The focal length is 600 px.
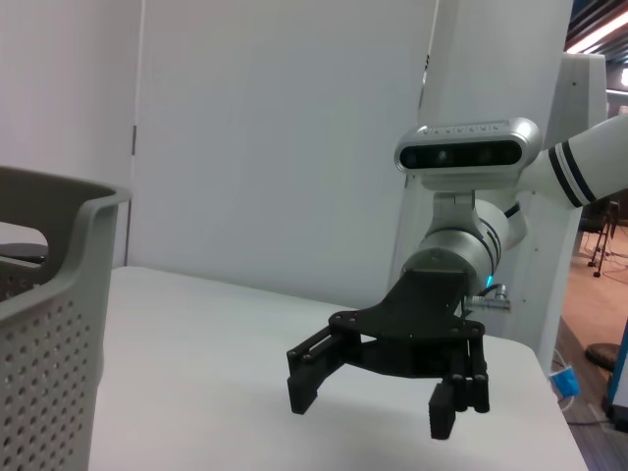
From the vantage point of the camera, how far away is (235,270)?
0.896 metres

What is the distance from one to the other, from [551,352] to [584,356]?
1118mm

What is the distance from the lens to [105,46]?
0.767 meters

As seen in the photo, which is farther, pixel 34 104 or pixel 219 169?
pixel 219 169

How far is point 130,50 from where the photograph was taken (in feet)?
2.721

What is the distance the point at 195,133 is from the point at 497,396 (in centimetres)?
53.4

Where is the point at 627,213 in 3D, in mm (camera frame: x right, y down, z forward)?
(2882, -237, 5443)

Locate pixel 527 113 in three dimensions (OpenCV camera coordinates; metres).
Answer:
(0.294, -0.170, 0.807)

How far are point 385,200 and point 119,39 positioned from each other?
41.8 centimetres

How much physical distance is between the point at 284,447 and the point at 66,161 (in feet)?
1.496

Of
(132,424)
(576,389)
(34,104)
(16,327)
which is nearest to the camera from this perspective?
(16,327)

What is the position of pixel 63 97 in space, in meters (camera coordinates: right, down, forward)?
(-0.284, -0.165, 0.700)

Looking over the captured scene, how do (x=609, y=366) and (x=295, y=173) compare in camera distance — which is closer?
(x=295, y=173)

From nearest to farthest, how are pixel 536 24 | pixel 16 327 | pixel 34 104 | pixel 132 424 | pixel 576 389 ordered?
1. pixel 16 327
2. pixel 132 424
3. pixel 34 104
4. pixel 536 24
5. pixel 576 389

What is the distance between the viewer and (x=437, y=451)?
1.635ft

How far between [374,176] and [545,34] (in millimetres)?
285

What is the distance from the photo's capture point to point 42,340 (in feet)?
0.957

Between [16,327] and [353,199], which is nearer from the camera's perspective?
[16,327]

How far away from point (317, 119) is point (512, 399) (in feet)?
1.461

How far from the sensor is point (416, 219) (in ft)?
2.786

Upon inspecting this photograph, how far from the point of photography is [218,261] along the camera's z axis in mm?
897

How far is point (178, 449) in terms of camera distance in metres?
0.451

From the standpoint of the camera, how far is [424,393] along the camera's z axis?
602 millimetres
